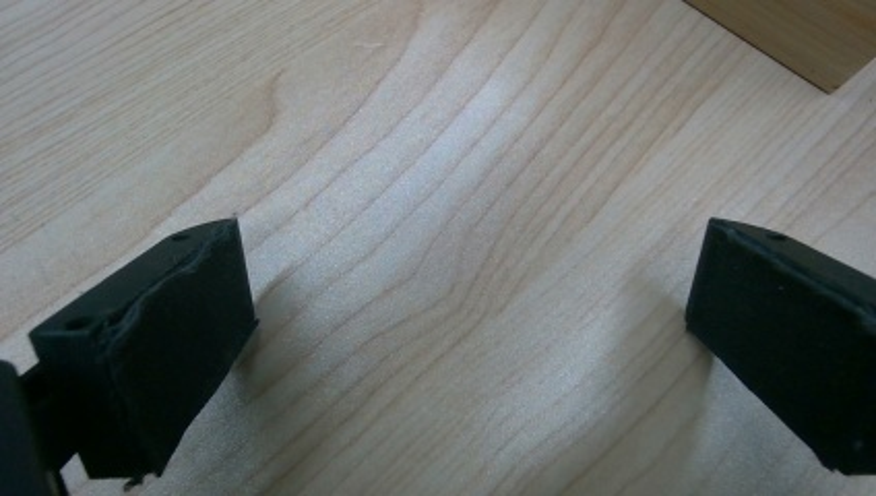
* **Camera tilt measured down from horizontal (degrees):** 68
